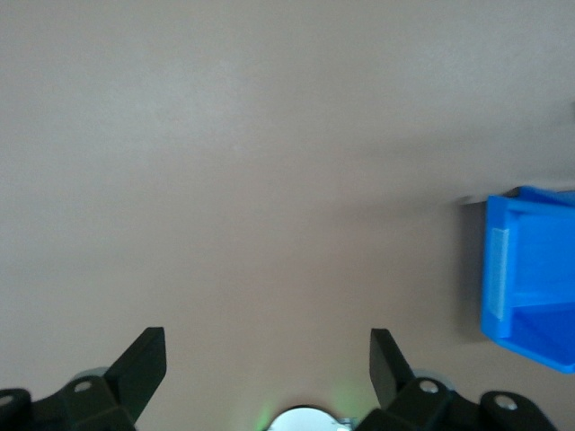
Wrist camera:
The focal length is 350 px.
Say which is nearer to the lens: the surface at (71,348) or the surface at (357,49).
The surface at (357,49)
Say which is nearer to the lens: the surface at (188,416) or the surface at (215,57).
The surface at (215,57)
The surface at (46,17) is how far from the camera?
About 531 mm
